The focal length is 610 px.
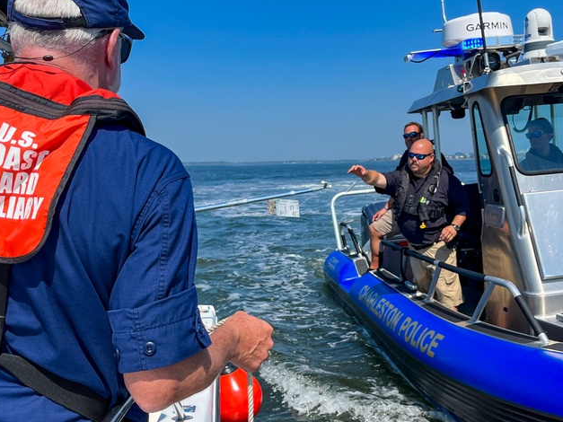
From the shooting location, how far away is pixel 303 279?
39.4ft

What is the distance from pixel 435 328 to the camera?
17.7ft

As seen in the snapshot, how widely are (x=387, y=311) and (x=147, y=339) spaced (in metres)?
5.68

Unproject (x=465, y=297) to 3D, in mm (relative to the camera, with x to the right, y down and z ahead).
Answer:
(2120, 998, 6939)

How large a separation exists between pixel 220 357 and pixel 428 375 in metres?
4.37

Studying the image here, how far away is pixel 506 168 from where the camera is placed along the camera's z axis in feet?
17.2

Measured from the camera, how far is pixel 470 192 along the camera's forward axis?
658cm

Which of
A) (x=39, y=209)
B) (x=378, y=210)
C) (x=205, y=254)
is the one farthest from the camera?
(x=205, y=254)

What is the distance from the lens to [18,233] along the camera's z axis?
1.19 meters

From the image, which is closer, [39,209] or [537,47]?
[39,209]

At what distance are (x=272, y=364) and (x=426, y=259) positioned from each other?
2618mm

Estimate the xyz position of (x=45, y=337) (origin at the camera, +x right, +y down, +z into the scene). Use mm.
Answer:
(-466, 251, 1250)

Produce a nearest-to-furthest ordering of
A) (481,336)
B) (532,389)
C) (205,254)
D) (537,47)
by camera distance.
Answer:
(532,389)
(481,336)
(537,47)
(205,254)

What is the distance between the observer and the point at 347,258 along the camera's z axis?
9567 mm

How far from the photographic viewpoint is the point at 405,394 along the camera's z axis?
632cm

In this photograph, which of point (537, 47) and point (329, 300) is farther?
point (329, 300)

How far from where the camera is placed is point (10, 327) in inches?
48.4

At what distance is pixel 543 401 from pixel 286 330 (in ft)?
16.5

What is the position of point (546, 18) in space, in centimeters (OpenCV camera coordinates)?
(255, -186, 579)

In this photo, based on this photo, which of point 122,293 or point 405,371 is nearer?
point 122,293

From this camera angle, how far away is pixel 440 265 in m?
5.54

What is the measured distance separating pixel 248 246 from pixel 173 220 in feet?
49.6

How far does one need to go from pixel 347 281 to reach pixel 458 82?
350 cm
